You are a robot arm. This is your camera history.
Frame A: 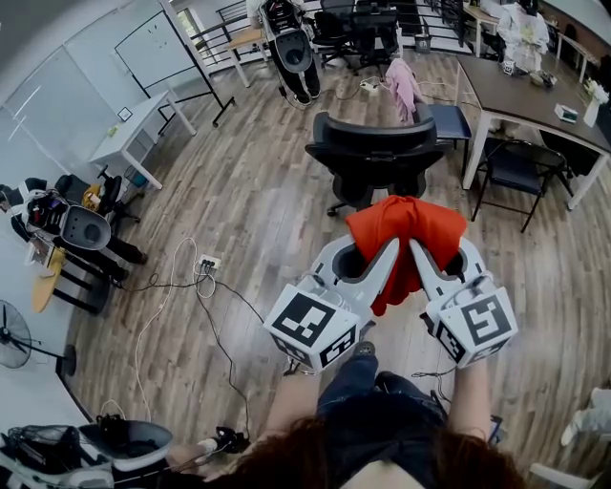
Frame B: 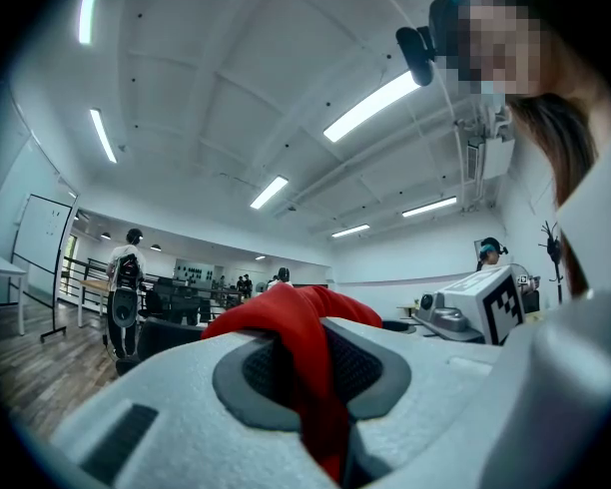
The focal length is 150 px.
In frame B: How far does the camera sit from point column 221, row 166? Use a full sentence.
The distance between the lens and point column 221, row 166 is 3.06 m.
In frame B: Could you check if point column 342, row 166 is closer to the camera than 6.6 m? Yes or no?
yes
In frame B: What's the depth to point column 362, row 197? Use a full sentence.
Measured from the camera, point column 362, row 197 is 3.73 m away.
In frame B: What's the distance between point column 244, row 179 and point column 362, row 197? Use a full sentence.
The distance of point column 244, row 179 from point column 362, row 197 is about 3.05 m.
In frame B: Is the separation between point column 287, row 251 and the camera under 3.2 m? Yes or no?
no
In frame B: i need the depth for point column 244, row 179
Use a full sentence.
Point column 244, row 179 lies at roughly 3.44 m from the camera.
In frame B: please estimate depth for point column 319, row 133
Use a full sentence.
From where the picture was taken, point column 319, row 133 is about 2.28 m away.
